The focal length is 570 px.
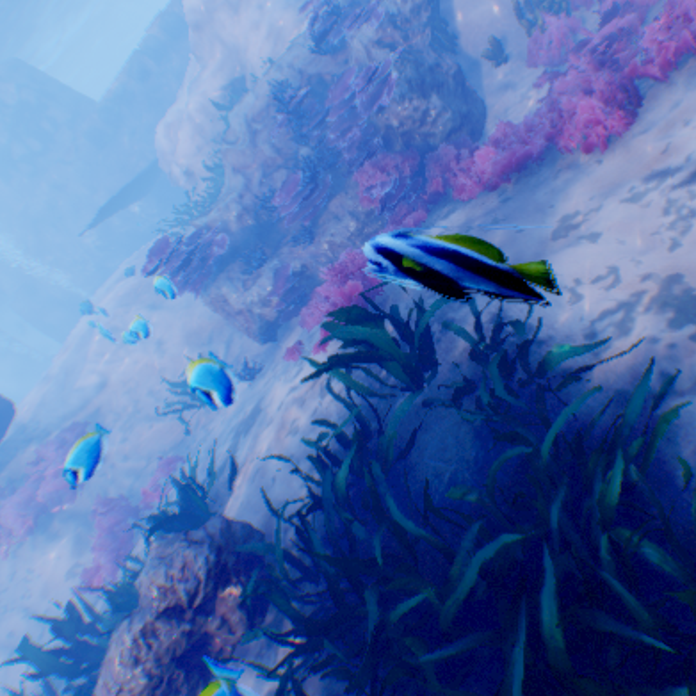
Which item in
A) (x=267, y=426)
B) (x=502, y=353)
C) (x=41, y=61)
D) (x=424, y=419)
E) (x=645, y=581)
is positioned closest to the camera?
(x=645, y=581)

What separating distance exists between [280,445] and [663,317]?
465cm

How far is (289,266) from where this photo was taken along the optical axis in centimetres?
1132

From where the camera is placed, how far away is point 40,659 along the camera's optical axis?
26.7 ft

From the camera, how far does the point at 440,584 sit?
4.56 meters

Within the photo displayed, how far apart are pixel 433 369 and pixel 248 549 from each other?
239 centimetres

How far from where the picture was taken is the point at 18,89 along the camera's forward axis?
27.2m

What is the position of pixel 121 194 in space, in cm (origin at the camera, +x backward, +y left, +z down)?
(-2356, 917, -641)

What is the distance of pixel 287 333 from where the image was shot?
11873 mm

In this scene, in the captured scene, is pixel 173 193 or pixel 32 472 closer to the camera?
pixel 32 472

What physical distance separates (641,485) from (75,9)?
49399 mm

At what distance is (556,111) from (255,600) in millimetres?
6451

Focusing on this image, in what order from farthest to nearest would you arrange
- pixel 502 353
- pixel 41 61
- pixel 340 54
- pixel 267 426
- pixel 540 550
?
1. pixel 41 61
2. pixel 340 54
3. pixel 267 426
4. pixel 502 353
5. pixel 540 550

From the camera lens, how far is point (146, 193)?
26.7 meters

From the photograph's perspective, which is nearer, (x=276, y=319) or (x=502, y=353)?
(x=502, y=353)

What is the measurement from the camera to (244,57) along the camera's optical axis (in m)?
16.7

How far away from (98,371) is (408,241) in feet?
52.0

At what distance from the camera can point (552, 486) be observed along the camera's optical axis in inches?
167

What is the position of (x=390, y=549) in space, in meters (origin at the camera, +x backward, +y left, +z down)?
(-5.09, -0.39, 1.64)

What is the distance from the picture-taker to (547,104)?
737 centimetres

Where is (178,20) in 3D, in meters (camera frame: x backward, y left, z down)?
(-23.09, 7.16, -13.95)

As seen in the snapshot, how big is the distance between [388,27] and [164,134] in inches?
488

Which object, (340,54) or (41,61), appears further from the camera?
(41,61)
